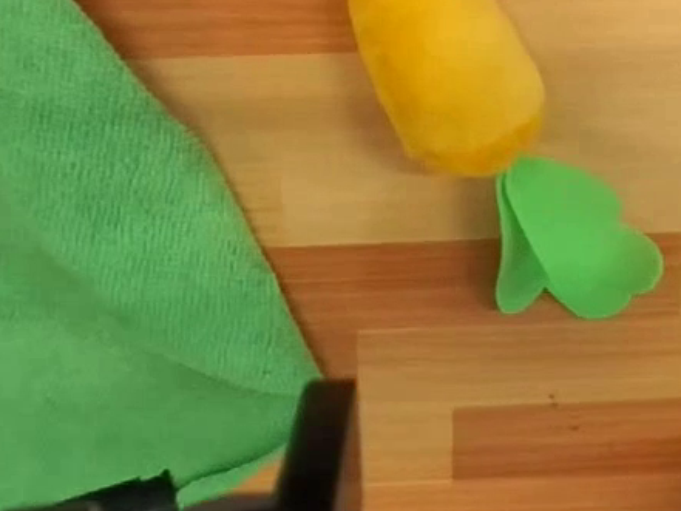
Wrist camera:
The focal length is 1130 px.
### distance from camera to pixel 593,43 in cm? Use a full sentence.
From the look of it, pixel 593,43 is 33.8 cm from the camera.

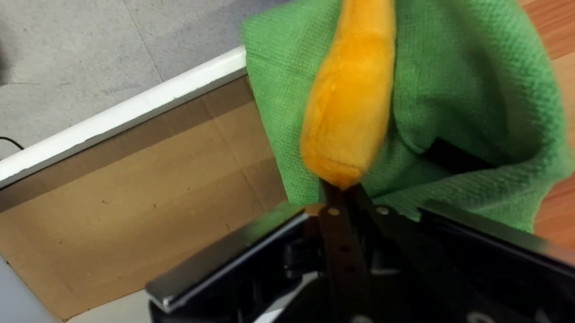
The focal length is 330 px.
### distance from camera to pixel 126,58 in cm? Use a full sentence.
From the look of it, pixel 126,58 is 74.8 cm from the camera.

